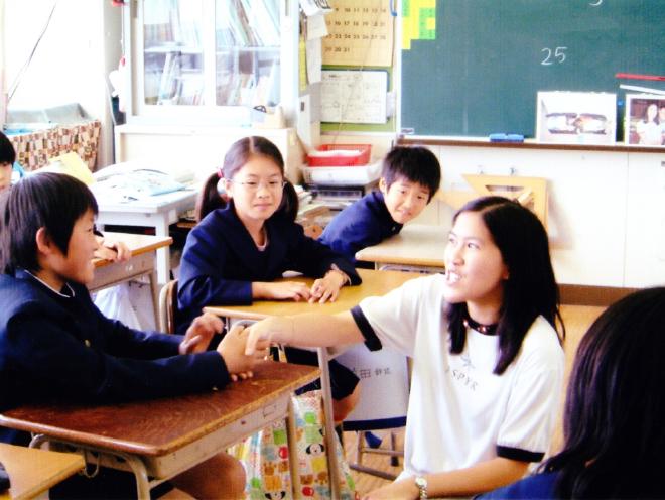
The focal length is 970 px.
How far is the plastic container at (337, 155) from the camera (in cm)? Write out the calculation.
Edge pixels: (305, 156), (370, 155)
Actual size ≈ 35.2 cm
Size in pixels = √((370 − 305)² + (156 − 155)²) = 65 px
Distance from the camera = focal length × actual size ÷ size in pixels = 970 × 35.2 ÷ 65 = 525.3 cm
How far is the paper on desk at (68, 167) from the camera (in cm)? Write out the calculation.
Edge pixels: (39, 168), (92, 184)
Actual size ≈ 23.1 cm
Size in pixels = √((92 − 39)² + (184 − 168)²) = 55 px
Distance from the camera = focal length × actual size ÷ size in pixels = 970 × 23.1 ÷ 55 = 407.4 cm
